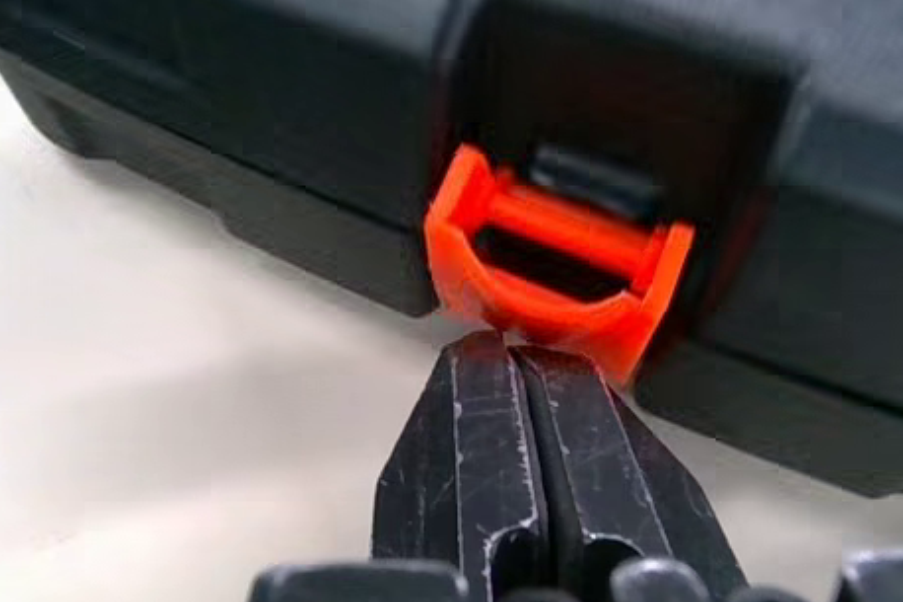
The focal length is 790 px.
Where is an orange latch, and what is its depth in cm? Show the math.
Position in the image: (610, 328)
Edge pixels: (427, 222), (666, 308)
Size in the image = sqrt((666 - 427)**2 + (308 - 222)**2) = 254 px
Physical size ~ 2.8 cm
Depth = focal length * physical size / size in the image = 790 * 2.8 / 254 = 8.7 cm
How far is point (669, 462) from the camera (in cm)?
7.0
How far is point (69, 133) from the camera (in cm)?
14.6
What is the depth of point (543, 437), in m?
0.07
